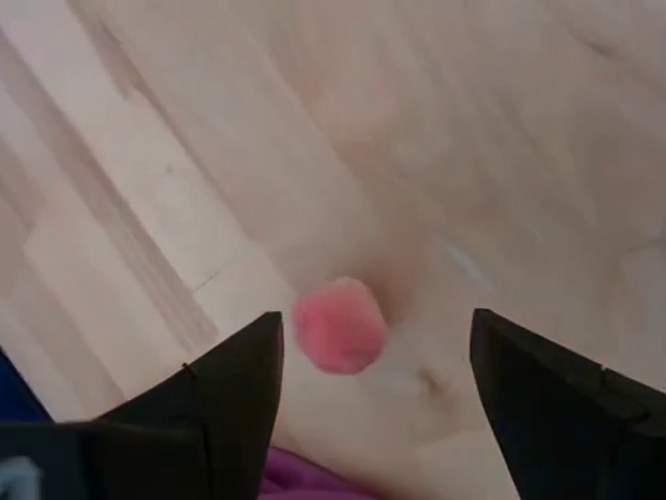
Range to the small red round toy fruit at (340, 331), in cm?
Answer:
12.8cm
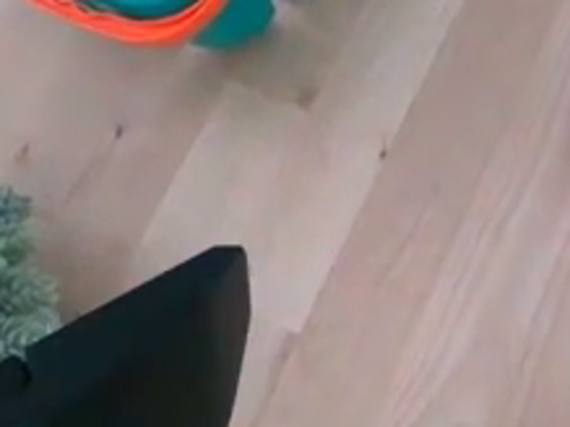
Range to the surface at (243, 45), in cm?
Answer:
43.8cm
